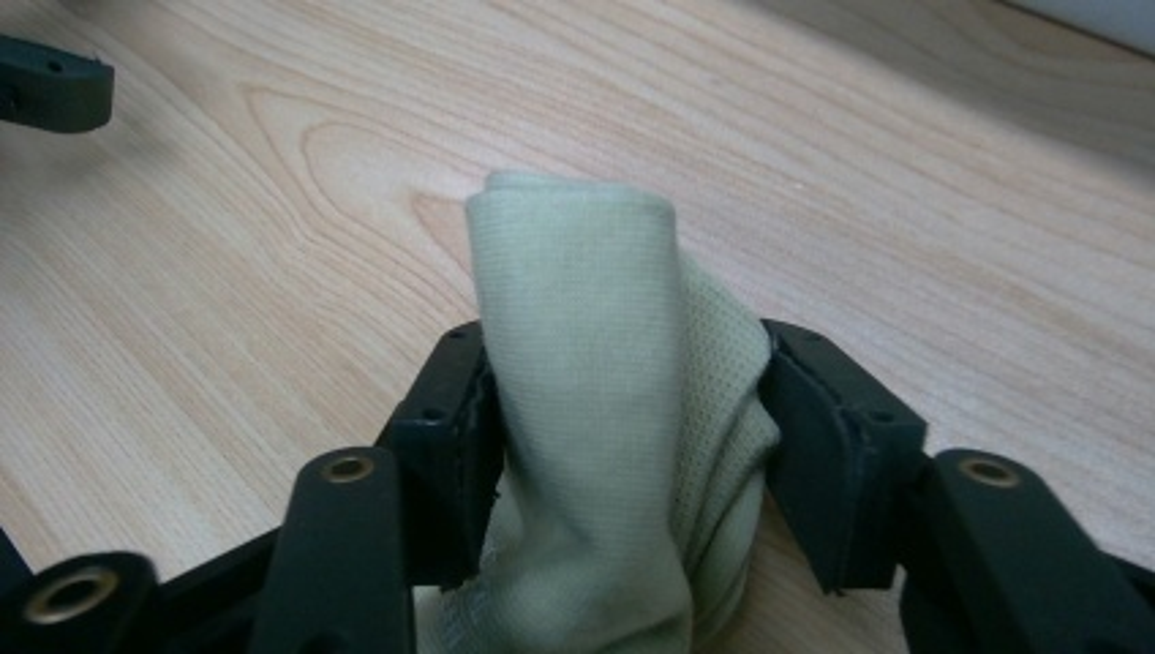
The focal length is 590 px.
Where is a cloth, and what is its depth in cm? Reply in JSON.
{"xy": [627, 347], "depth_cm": 7.4}
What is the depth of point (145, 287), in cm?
16.0
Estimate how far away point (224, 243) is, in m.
0.158
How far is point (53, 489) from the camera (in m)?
0.149
